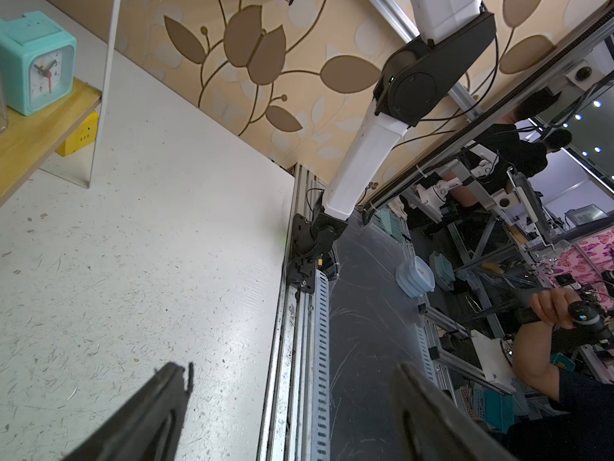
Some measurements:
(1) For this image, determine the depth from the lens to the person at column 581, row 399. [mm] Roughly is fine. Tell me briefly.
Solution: Around 688 mm.
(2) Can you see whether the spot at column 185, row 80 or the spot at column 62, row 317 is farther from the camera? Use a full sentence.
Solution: The spot at column 185, row 80 is the more distant one.
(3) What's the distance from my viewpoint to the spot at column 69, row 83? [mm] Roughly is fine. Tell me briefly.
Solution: Its depth is about 237 mm.
